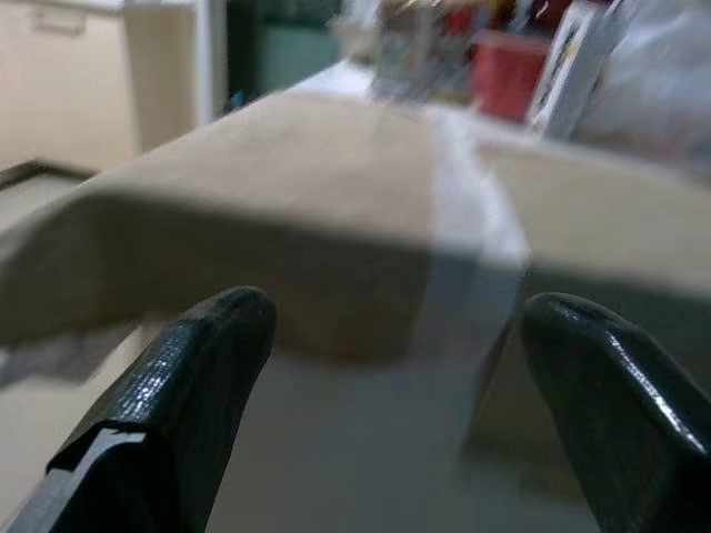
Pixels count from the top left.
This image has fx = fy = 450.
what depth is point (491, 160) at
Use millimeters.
approx. 354 millimeters
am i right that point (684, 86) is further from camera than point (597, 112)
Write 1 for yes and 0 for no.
0
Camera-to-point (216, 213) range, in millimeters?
approx. 221 millimeters
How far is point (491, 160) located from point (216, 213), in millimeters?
approx. 227 millimeters
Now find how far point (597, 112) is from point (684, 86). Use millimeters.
approx. 83 millimeters
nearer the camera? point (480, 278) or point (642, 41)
point (480, 278)
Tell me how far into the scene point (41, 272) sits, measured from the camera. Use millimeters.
approx. 223 millimeters
